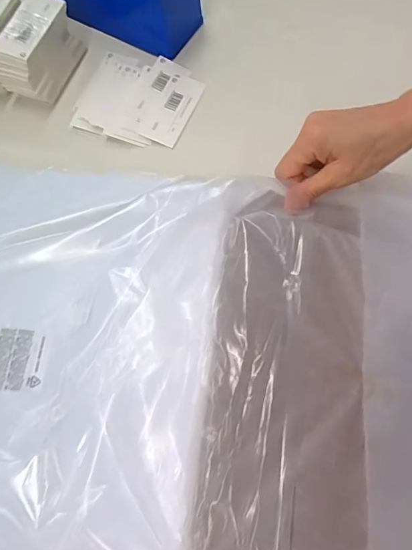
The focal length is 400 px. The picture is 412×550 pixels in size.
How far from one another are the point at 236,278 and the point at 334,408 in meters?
0.11

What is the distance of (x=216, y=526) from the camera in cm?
23.2

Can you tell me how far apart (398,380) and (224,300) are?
0.13 meters

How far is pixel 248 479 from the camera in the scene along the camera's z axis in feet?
0.79

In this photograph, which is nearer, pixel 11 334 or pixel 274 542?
pixel 274 542

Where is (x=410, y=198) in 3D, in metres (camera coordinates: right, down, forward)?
(0.172, -0.064, 0.331)

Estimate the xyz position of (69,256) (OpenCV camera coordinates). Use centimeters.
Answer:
(-12.2, -1.6, 36.8)

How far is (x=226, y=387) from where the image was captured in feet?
0.84

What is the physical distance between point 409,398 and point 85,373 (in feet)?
0.81

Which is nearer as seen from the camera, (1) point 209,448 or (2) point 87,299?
(1) point 209,448

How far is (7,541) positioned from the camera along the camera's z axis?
29.1cm

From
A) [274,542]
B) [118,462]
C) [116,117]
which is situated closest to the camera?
[274,542]

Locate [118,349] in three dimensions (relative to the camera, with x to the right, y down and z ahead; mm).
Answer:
(-72, 62, 335)

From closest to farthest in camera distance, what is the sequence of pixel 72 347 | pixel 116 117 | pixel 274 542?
pixel 274 542 < pixel 72 347 < pixel 116 117

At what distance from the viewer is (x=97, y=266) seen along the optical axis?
36.5 cm

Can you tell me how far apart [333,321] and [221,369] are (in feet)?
0.29

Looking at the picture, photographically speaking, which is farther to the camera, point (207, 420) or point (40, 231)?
point (40, 231)

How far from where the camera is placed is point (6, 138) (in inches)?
17.31

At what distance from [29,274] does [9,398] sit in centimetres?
10.6

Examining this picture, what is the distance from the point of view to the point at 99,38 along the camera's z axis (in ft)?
1.62

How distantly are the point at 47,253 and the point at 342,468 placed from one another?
29.6 cm

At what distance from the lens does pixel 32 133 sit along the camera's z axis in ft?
1.45

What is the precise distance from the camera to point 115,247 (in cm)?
37.0
